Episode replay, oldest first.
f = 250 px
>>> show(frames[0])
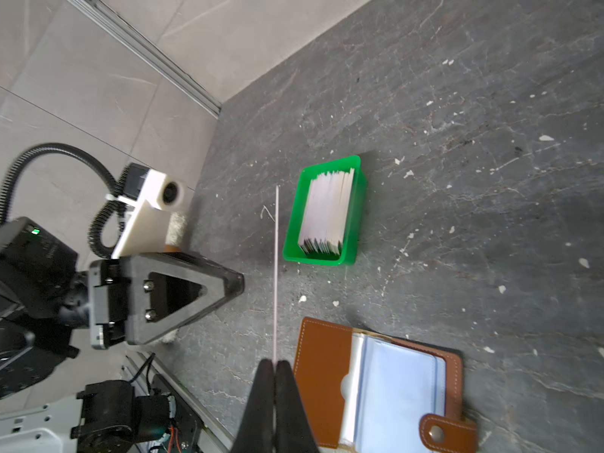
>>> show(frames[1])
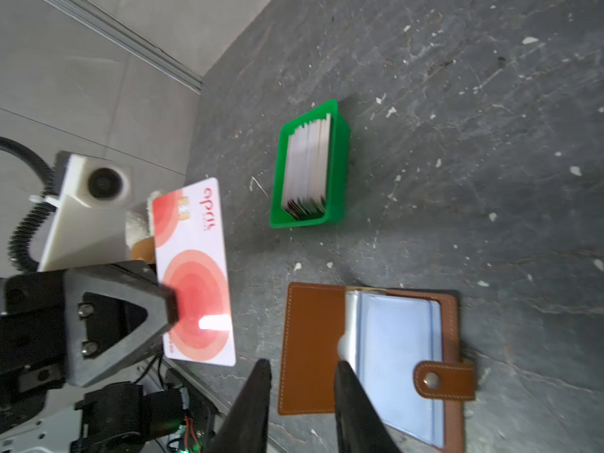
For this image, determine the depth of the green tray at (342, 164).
0.284 m.
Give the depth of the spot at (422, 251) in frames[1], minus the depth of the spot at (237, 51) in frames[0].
-0.438 m.
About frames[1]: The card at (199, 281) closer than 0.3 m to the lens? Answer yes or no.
Yes.
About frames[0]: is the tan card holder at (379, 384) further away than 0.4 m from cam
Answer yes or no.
No.
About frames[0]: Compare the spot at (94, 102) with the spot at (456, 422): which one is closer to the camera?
The spot at (456, 422).
